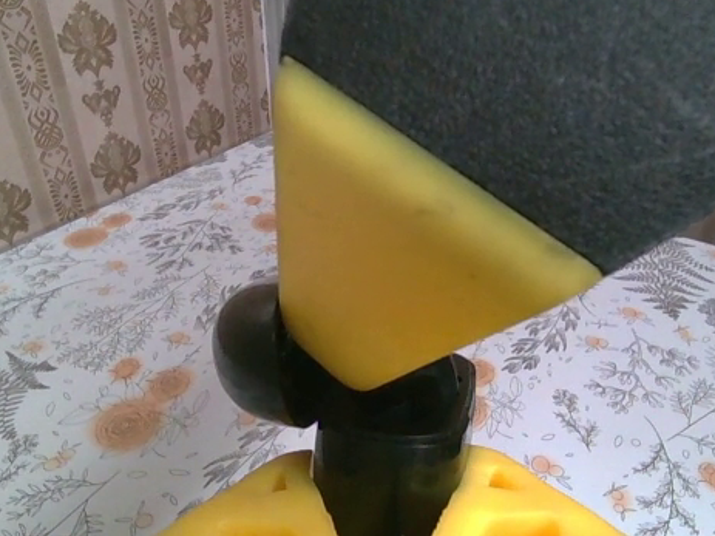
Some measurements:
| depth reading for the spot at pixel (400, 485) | 7.4 cm |
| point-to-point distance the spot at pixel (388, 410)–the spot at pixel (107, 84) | 68.0 cm |
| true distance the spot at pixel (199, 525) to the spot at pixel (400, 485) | 2.4 cm |
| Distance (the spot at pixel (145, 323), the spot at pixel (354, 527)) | 44.2 cm |
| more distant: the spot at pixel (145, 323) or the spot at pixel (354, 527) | the spot at pixel (145, 323) |
